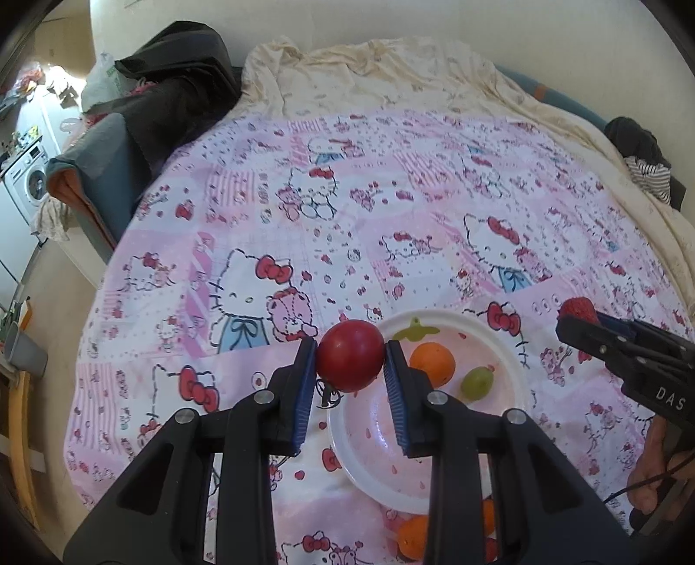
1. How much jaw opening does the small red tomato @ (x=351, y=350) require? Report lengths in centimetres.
2.8
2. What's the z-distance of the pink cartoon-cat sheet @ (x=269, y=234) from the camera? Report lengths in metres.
0.328
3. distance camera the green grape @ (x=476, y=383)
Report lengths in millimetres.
219
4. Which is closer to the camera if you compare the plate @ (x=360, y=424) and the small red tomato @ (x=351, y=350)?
small red tomato
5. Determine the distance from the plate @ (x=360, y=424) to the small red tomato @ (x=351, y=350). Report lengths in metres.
0.146
